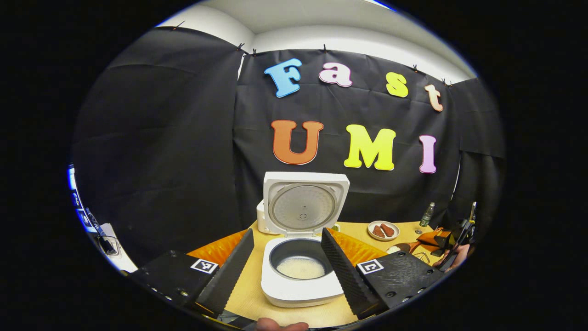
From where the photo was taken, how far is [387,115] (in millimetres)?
709

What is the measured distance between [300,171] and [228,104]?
640 mm

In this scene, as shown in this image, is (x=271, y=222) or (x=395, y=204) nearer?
(x=271, y=222)

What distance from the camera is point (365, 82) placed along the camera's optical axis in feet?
2.300

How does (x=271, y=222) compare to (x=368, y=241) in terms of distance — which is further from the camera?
(x=368, y=241)

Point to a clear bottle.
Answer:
(427, 214)

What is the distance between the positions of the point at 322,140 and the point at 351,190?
373mm

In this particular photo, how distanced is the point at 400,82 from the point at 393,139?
1.573ft

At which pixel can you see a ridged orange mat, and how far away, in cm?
[220,248], 9.3 cm

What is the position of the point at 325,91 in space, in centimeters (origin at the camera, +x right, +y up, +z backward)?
(18.7, 52.8, -76.9)

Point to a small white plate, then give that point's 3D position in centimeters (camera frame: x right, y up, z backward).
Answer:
(383,229), at (46.0, -36.2, -58.9)

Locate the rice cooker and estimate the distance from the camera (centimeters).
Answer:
(301,276), 31.4 centimeters

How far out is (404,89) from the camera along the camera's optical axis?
0.626 m

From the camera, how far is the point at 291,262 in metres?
0.378

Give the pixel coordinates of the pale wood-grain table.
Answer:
[248, 294]

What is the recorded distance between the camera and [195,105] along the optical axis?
0.548 metres

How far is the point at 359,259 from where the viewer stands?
79mm

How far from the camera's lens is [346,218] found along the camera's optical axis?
82.0 cm

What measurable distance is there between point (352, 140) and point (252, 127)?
1.948 feet

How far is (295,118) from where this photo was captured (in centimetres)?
82.6

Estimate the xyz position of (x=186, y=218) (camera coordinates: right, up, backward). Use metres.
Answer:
(-0.554, -0.294, -0.559)

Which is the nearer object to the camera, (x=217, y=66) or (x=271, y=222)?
(x=271, y=222)
